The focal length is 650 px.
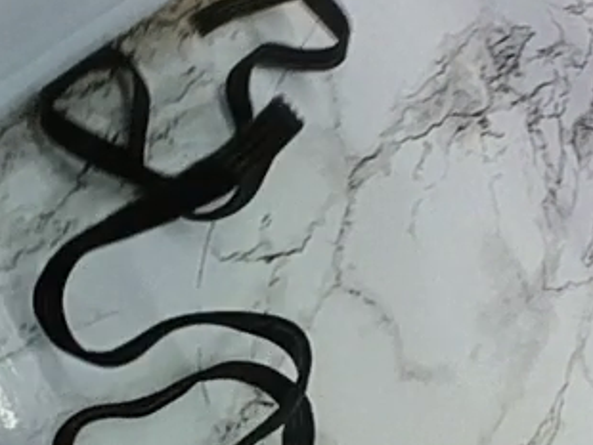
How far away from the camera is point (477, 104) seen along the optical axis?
0.761 feet

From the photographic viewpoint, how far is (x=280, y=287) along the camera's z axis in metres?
0.173

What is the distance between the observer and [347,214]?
0.189m

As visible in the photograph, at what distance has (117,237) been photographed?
146mm

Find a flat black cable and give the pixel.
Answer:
(176, 195)

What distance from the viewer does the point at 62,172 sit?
145mm

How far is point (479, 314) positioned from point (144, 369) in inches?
4.64

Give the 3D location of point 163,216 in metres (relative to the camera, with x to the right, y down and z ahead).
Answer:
(-0.033, -0.001, 0.156)

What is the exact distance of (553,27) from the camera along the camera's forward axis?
27.5 centimetres

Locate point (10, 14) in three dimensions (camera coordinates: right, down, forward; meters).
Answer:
(-0.050, -0.038, 0.103)

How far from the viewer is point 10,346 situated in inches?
5.20

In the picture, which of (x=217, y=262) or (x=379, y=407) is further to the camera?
(x=379, y=407)

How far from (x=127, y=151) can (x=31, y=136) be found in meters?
0.024

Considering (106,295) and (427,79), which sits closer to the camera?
(106,295)

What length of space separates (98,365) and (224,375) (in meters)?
0.033

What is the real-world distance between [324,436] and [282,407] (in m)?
0.016

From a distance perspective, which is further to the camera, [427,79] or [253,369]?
[427,79]

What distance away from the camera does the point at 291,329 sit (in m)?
0.172
